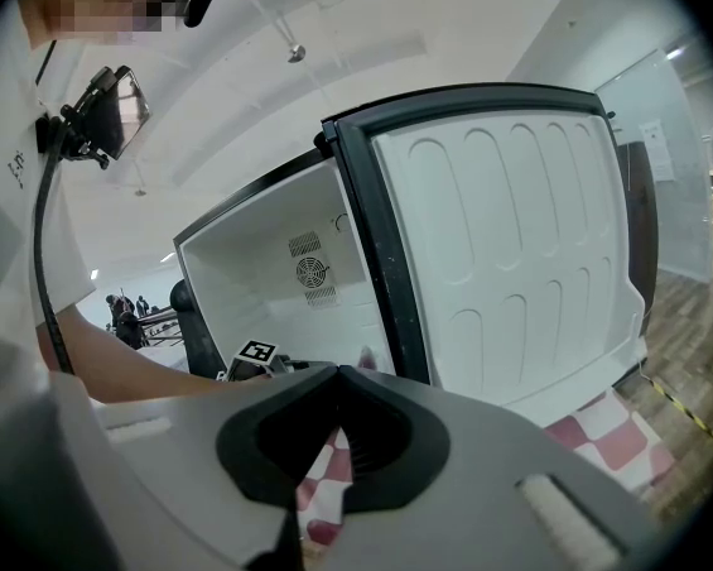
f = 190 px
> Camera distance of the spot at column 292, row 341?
roughly 57.2 centimetres
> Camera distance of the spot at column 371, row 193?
roughly 17.3 centimetres
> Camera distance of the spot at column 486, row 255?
roughly 18.6 centimetres
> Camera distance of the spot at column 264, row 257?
roughly 51.4 centimetres
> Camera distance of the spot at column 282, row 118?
roughly 272.2 centimetres
